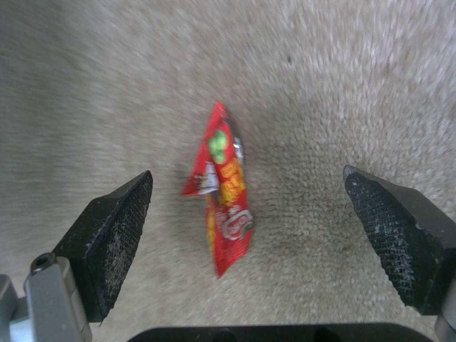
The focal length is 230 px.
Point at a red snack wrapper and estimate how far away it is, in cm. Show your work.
Position in the image: (217, 177)
Endpoints: (182, 195), (245, 185)
Span in the image = √((245 - 182)² + (195 - 185)²) = 64 px
Actual span ≈ 4.5 cm
Depth = focal length × actual span / span in the image = 230 × 4.5 / 64 = 16.2 cm
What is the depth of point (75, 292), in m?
0.07
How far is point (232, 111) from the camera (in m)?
0.15
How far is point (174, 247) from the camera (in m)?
0.17
